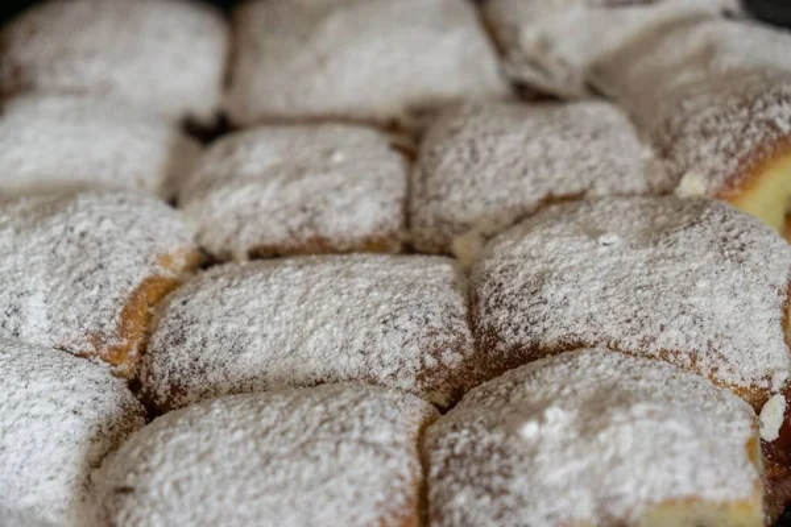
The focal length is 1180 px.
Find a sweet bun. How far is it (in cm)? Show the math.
Location: (315, 328)
Edge pixels: (149, 344), (466, 318)
Size in the image = sqrt((466 - 149)^2 + (344 - 318)^2) = 318 px
Real size ≈ 6.3 cm
Distance from the camera = focal length * real size / size in the image = 1180 * 6.3 / 318 = 23.4 cm
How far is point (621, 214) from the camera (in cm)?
24.5
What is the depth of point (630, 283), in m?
0.227
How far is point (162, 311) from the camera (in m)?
0.246
